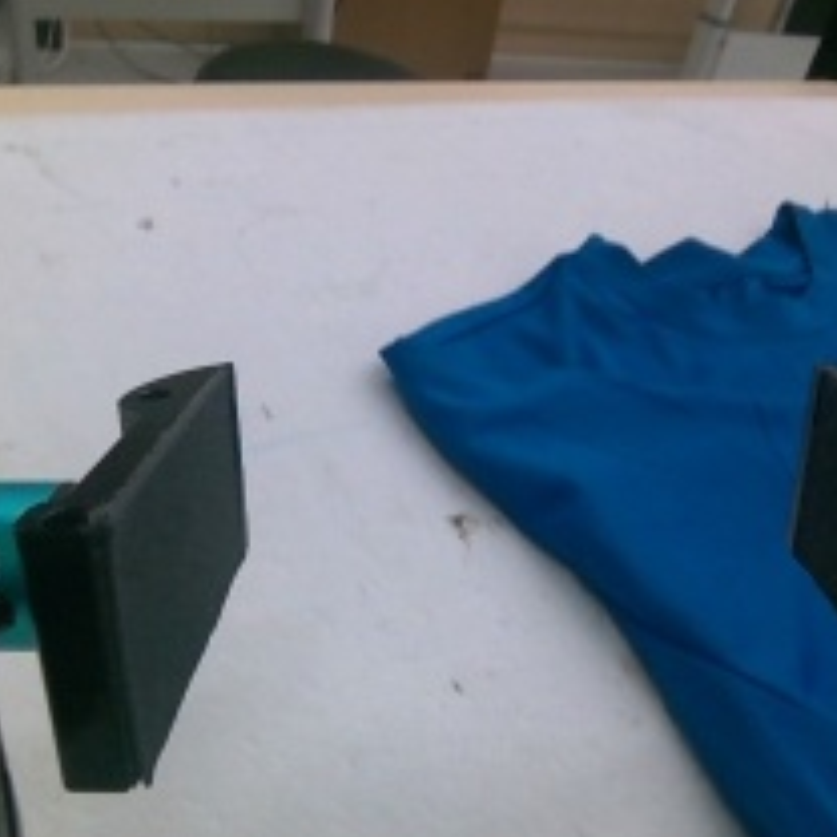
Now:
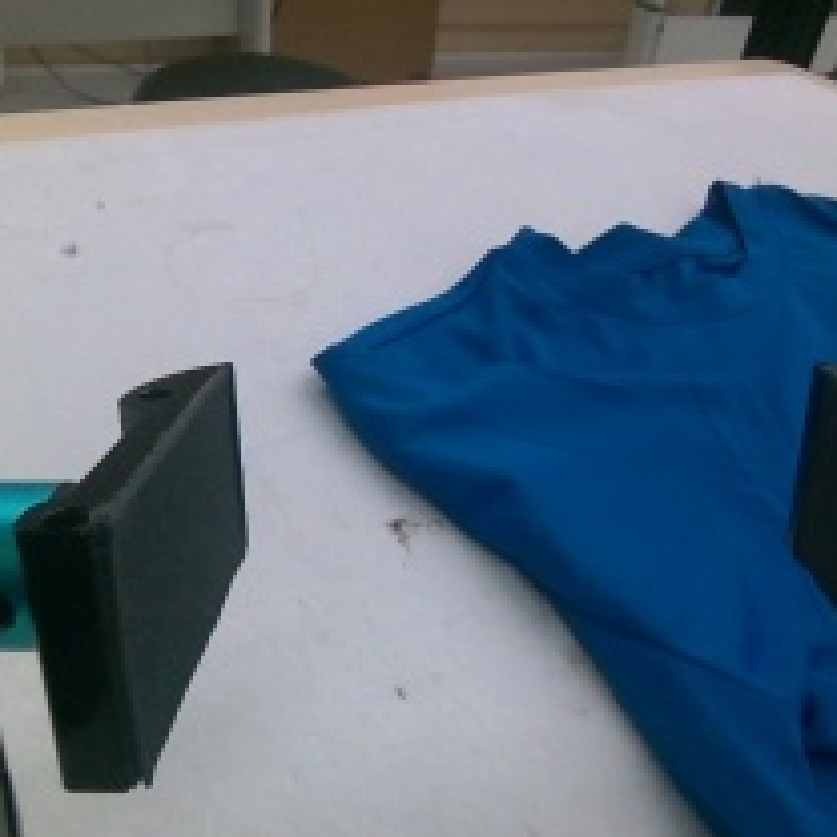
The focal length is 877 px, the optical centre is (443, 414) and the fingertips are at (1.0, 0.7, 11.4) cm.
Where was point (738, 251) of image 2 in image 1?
[804, 274]
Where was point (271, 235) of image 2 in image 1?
[341, 224]
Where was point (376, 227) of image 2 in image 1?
[444, 223]
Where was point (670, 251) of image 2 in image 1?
[736, 269]
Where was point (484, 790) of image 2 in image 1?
[536, 789]
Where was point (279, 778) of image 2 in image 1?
[336, 759]
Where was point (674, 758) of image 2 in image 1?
[726, 774]
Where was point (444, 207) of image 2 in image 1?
[513, 208]
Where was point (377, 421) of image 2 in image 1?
[442, 416]
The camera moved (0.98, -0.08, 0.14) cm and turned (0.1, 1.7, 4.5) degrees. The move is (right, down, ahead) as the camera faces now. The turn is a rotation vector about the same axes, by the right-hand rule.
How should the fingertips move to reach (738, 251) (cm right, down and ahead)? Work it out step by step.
Same point in image 1: (804, 274)
Lens distortion: small
Without the rotation = (804, 274) rotated by (-0.1, -1.7, -4.5) degrees = (762, 251)
Shift in x = 762 - 738 = 24 px
Pixels from centre = 762 - 443 = 319 px
Depth = (focal length * move right - pixels from centre * move ahead) / shift = (877 * 0.98 - 319 * 0.14) / 24 = (859.46 - 44.66) / 24 = 814.8 / 24 = 33.9 cm
Right of the camera = (x - centre x) * depth / focal length = (738 - 443) * 33.9 / 877 = 11.4 cm
Down from the camera = (y - centre y) * depth / focal length = (251 - 414) * 33.9 / 877 = -6.3 cm
From the fingertips = (right, down, depth) - fingertips = (11.4, -6.3, 33.9) - (1.0, 0.7, 11.4) = (10.4, -7.0, 22.5) cm
Between the fingers? no
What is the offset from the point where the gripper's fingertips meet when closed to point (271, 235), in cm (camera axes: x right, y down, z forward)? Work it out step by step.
Same point in image 1: (341, 224)
Lens distortion: small
Without the rotation = (341, 224) rotated by (-0.1, -1.7, -4.5) degrees = (300, 234)
Shift in x = 300 - 271 = 29 px
Pixels from centre = 300 - 443 = -143 px
Depth = (focal length * move right - pixels from centre * move ahead) / shift = (877 * 0.98 - (-143) * 0.14) / 29 = (859.46 - (-20.02)) / 29 = 879.48 / 29 = 30.3 cm
Right of the camera = (x - centre x) * depth / focal length = (271 - 443) * 30.3 / 877 = -5.9 cm
Down from the camera = (y - centre y) * depth / focal length = (235 - 414) * 30.3 / 877 = -6.2 cm
From the fingertips = (right, down, depth) - fingertips = (-5.9, -6.2, 30.3) - (1.0, 0.7, 11.4) = (-6.9, -6.9, 18.9) cm
Between the fingers? no
